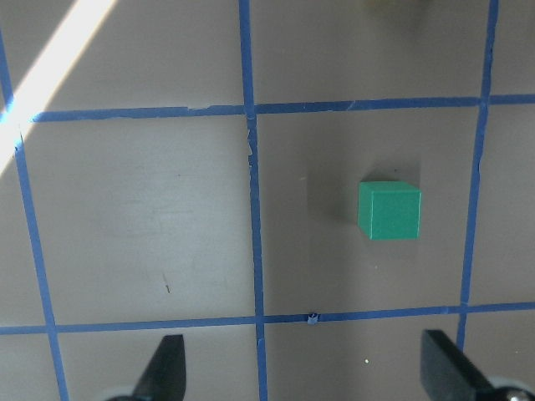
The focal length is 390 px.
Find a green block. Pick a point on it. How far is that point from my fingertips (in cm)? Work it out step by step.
Where the fingertips would meet: pixel (299, 340), depth ≈ 16.0 cm
Green block: pixel (389, 204), depth ≈ 38.4 cm
Forward = object depth − fingertip depth = 38.4 − 16.0 = 22.4 cm
Right of the fingertips ≈ 10.5 cm
Down from the fingertips ≈ -5.4 cm
Distance = √(forward² + right² + down²) = √(22.4² + 10.5² + (-5.4)²) = 25.3 cm
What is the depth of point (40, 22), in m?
0.374
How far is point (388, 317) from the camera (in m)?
0.459
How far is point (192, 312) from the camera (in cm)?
45.1
